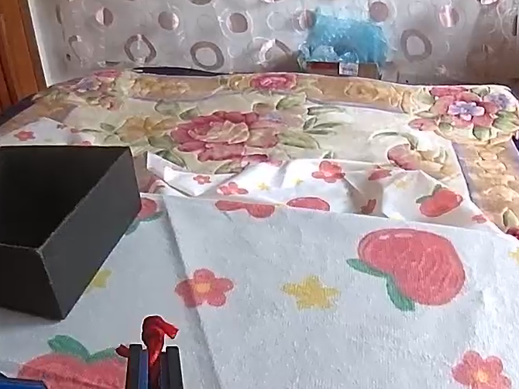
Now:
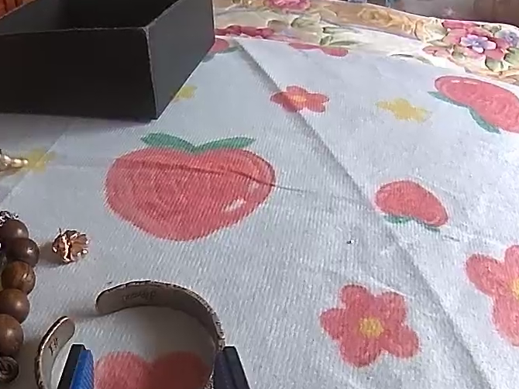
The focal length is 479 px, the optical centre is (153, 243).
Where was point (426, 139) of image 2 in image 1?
[322, 333]
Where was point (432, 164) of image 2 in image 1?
[317, 370]
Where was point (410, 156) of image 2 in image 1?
[296, 360]
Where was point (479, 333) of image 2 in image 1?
out of view
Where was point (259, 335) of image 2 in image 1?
out of view
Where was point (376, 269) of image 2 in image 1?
out of view
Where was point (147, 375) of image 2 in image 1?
out of view
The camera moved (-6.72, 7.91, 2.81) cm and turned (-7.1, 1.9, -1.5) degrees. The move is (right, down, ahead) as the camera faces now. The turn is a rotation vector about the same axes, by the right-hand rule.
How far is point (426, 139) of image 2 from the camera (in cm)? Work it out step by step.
In image 1: (322, 333)
Lens distortion: too large to triangulate
Depth ≈ 23.1 cm
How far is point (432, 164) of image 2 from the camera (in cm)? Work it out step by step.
In image 1: (317, 370)
Lens distortion: too large to triangulate
Depth ≈ 21.3 cm
